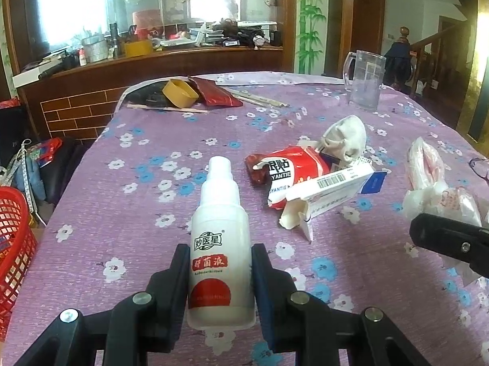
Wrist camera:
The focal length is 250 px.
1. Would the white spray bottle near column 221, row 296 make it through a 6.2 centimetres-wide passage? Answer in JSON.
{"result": true}
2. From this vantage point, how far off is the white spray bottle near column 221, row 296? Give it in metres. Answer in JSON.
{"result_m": 0.092}
